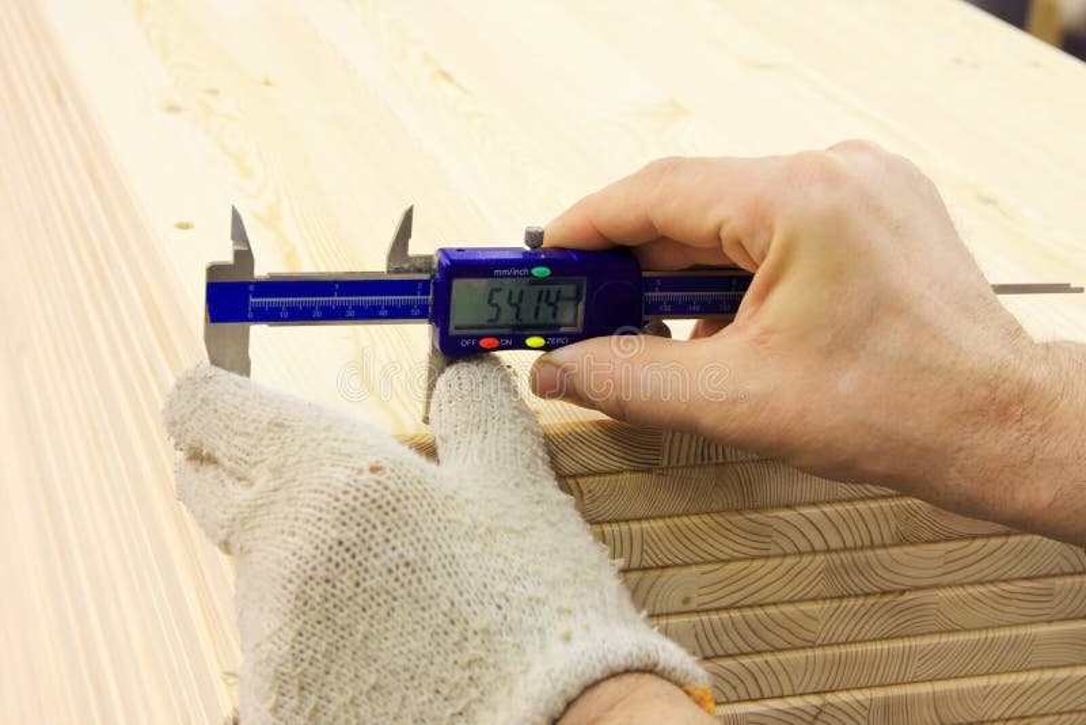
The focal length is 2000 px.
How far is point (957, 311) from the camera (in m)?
0.601
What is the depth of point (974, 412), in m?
0.598
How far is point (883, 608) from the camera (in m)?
0.680
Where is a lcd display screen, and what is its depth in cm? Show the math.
Location: (517, 304)
Opposite edges: (452, 307), (584, 303)
Apparent span = √((584 - 452)² + (307 - 303)²) = 132 px
Physical span ≈ 4.0 cm
Distance = focal length · physical span / apparent span = 2000 · 4.0 / 132 = 60.6 cm
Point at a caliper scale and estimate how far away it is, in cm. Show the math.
Location: (475, 295)
Opposite edges: (211, 302), (1079, 288)
Apparent span = √((1079 - 211)² + (302 - 288)²) = 868 px
Physical span ≈ 26.0 cm
Distance = focal length · physical span / apparent span = 2000 · 26.0 / 868 = 59.9 cm
